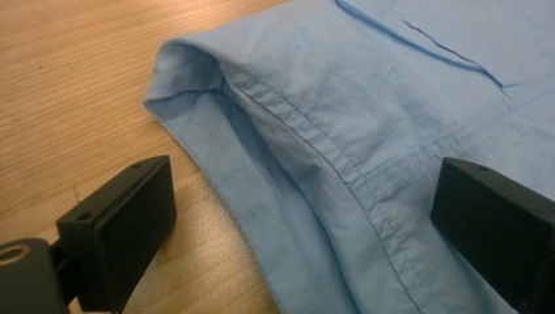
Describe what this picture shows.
A light blue stitched cloth lies on a wooden surface, with two black gripper fingers at the edges of the view.
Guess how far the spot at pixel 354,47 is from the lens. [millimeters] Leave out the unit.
108
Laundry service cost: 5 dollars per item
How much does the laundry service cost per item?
5 dollars
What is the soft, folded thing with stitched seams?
It is a piece of light blue fabric that looks like a garment.
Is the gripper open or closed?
It is open.
